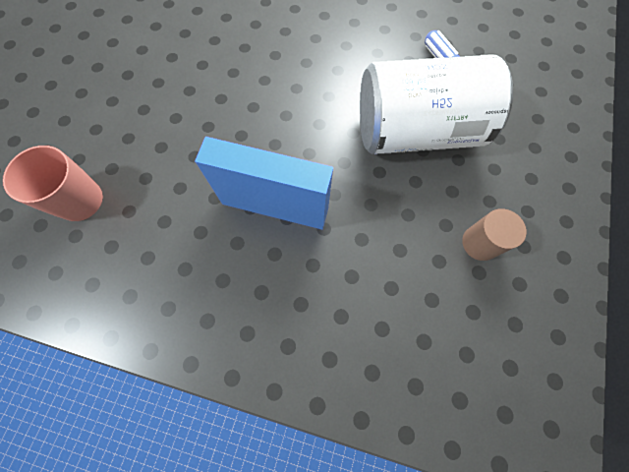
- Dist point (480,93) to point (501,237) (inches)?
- ~4 inches
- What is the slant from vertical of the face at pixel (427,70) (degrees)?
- ~80 deg
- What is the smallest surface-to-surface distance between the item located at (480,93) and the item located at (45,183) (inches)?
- ~9 inches
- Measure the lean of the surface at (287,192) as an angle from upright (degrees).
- ~0 deg
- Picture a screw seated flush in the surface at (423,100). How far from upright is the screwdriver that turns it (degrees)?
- ~31 deg
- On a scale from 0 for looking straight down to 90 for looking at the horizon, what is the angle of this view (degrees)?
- ~18 deg
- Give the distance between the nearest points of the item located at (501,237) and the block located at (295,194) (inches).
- ~5 inches
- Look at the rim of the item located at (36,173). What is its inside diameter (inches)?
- ~2 inches
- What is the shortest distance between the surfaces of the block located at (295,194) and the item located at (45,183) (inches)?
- ~4 inches
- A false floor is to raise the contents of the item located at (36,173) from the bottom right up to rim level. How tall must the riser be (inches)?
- ~2 inches
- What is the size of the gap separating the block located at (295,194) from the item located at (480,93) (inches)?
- ~2 inches
